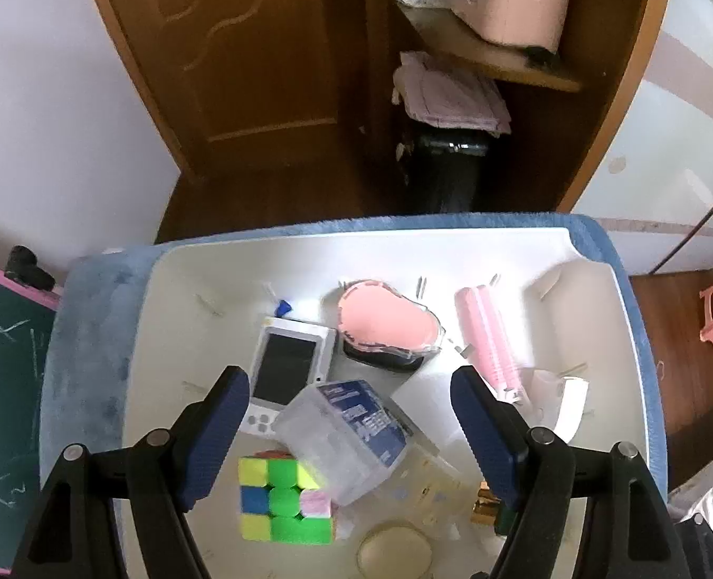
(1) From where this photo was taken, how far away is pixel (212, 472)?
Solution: around 76 mm
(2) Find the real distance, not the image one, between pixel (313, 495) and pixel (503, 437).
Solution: around 119 mm
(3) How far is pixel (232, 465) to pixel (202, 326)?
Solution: around 108 mm
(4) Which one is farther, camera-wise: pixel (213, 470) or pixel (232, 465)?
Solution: pixel (232, 465)
